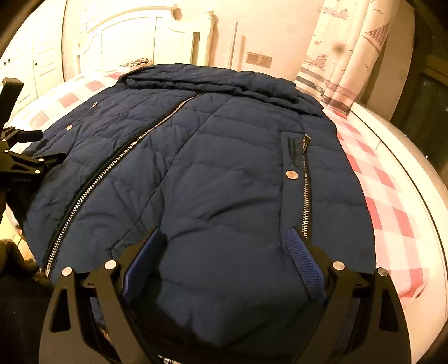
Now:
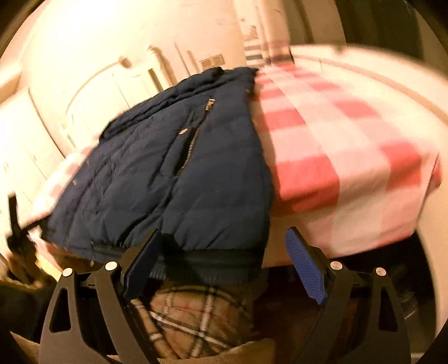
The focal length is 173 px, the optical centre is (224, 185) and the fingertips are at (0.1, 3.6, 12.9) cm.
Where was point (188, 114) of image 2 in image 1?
[279, 138]
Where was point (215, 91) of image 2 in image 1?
[302, 120]
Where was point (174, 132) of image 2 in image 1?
[279, 168]
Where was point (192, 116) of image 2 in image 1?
[288, 146]
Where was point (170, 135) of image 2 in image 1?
[275, 171]
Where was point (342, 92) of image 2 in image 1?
[396, 196]
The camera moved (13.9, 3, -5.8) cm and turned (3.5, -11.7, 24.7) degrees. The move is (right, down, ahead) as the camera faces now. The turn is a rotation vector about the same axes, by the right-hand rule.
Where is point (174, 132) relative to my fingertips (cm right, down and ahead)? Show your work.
Match in image 1: (279, 168)
Lens distortion: small
Without the rotation = (279, 168) rotated by (-3.5, 11.7, -24.7) degrees = (308, 146)
Disparity in x = 308 - 174 = 134 px
Pixels from centre = 308 - 224 = 84 px
Depth = (focal length * move right - pixels from centre * move ahead) / disparity = (173 * 13.9 - 84 * (-5.8)) / 134 = (2404.7 - (-487.2)) / 134 = 2891.9 / 134 = 21.6 cm
Right of the camera ≈ -6.7 cm
Down from the camera ≈ -7.0 cm
Offset = (right, down, depth) - fingertips = (-6.7, -7.0, 21.6) - (0.1, 3.6, 12.9) = (-6.8, -10.6, 8.7) cm
Is that point where the fingertips would close? no
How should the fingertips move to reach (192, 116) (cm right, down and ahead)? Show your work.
Match in image 1: (288, 146)
Lens distortion: small
Without the rotation = (288, 146) rotated by (-3.5, 11.7, -24.7) degrees = (307, 121)
Disparity in x = 307 - 192 = 115 px
Pixels from centre = 307 - 224 = 83 px
Depth = (focal length * move right - pixels from centre * move ahead) / disparity = (173 * 13.9 - 83 * (-5.8)) / 115 = (2404.7 - (-481.4)) / 115 = 2886.1 / 115 = 25.1 cm
Right of the camera ≈ -4.9 cm
Down from the camera ≈ -10.8 cm
Offset = (right, down, depth) - fingertips = (-4.9, -10.8, 25.1) - (0.1, 3.6, 12.9) = (-5.0, -14.4, 12.2) cm
Is that point where the fingertips would close? no
